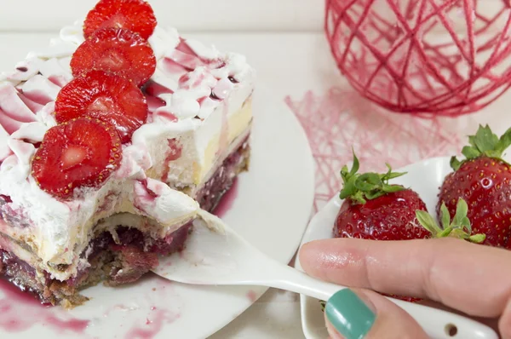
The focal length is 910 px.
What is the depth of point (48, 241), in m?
0.287
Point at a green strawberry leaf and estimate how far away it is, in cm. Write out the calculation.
Position in the image: (366, 183)
Edges: (343, 183), (405, 188)
Apparent span = √((405 - 343)² + (188 - 183)²) = 62 px
Actual span ≈ 2.1 cm
Distance from the camera = focal length × actual span / apparent span = 910 × 2.1 / 62 = 30.8 cm
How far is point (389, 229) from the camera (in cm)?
29.0
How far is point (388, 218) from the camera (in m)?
0.290
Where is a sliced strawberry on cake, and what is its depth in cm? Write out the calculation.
Position in the image: (103, 102)
Edges: (59, 93), (147, 111)
Apparent span = √((147 - 59)² + (111 - 93)²) = 90 px
Actual span ≈ 3.0 cm
Distance from the camera = focal length × actual span / apparent span = 910 × 3.0 / 90 = 30.3 cm
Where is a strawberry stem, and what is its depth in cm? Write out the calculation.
Position in the image: (450, 226)
Edges: (416, 215), (485, 235)
Apparent span = √((485 - 416)² + (235 - 215)²) = 72 px
Actual span ≈ 2.2 cm
Distance from the camera = focal length × actual span / apparent span = 910 × 2.2 / 72 = 27.8 cm
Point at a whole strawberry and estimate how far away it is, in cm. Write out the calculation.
Position in the image: (377, 207)
Edges: (341, 192), (429, 232)
Apparent span = √((429 - 341)² + (232 - 192)²) = 97 px
Actual span ≈ 3.1 cm
Distance from the camera = focal length × actual span / apparent span = 910 × 3.1 / 97 = 29.1 cm
